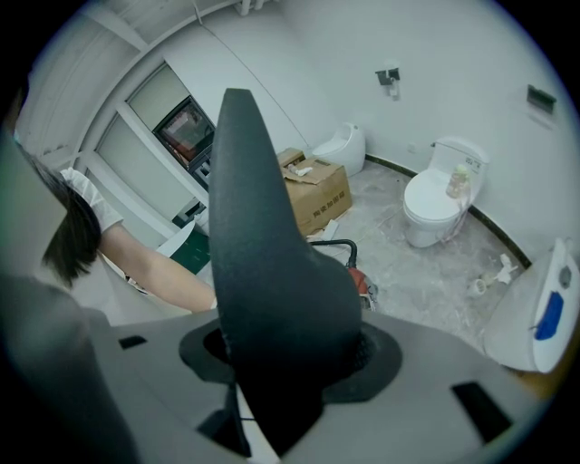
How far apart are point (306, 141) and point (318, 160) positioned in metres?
0.807

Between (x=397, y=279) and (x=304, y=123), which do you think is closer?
(x=397, y=279)

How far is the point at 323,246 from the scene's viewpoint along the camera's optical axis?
118.7cm

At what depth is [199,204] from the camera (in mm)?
2258

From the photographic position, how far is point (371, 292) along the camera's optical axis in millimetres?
583

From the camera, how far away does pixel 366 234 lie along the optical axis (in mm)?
1076

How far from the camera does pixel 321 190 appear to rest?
1048 mm

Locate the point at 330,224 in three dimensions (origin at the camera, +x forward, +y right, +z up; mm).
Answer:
(1243, 364, 97)

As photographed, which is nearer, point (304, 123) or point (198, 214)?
point (304, 123)

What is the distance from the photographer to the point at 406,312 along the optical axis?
635 mm

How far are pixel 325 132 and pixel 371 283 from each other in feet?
6.815

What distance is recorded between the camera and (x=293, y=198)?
39.33 inches

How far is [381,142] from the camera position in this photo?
4.038 feet

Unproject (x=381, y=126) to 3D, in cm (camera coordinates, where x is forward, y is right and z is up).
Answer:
(107.3, 96.8, 115.7)

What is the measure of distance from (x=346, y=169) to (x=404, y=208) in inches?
41.84

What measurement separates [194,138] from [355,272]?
2398 millimetres

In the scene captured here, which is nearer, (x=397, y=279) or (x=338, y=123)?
(x=397, y=279)

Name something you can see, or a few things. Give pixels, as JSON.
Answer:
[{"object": "toilet", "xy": [439, 196]}, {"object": "black nozzle", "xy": [271, 271]}]
